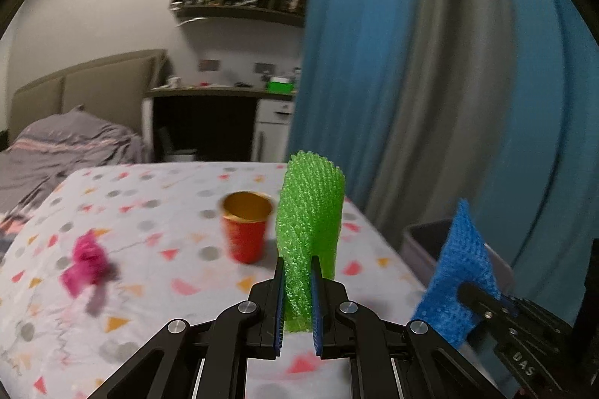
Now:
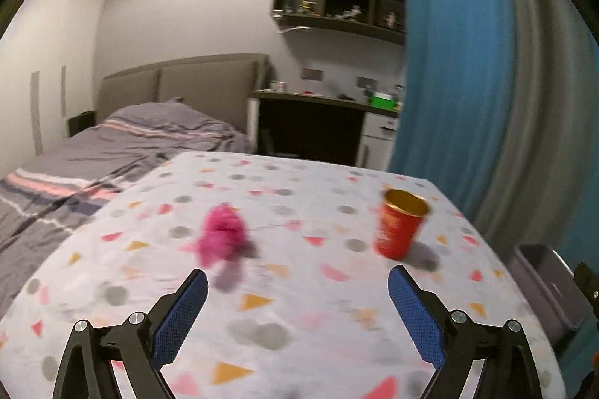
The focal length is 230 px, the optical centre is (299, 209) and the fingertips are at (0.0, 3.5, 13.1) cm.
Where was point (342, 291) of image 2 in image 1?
[189, 305]
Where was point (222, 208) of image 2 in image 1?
[84, 237]
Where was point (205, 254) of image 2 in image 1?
[71, 286]
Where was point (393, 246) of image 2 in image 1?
[242, 251]
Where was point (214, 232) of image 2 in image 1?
[79, 262]
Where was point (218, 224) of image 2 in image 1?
[81, 255]
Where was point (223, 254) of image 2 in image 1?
[89, 282]
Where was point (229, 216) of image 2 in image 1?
[87, 245]
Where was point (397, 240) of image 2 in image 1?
[244, 245]
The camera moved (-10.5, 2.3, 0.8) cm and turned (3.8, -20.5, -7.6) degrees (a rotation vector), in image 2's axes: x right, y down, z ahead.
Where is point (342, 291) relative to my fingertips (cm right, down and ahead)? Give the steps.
Same point in image 1: (189, 305)
Lens distortion: too large to triangulate
Estimated depth ≈ 24.6 cm
Right of the camera ≈ 4.9 cm
Down from the camera ≈ 9.4 cm
Offset = (right, down, depth) - fingertips = (4.9, 9.4, 24.6) - (0.0, 3.5, 13.1) = (4.9, 5.9, 11.5) cm
Between the fingers? no
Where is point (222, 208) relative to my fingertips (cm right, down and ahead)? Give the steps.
Same point in image 1: (84, 237)
Lens distortion: too large to triangulate
Estimated depth ≈ 27.2 cm
Right of the camera ≈ -9.5 cm
Down from the camera ≈ -0.1 cm
Offset = (right, down, depth) - fingertips = (-9.5, -0.1, 27.2) - (0.0, 3.5, 13.1) = (-9.5, -3.6, 14.1) cm
Between the fingers? no
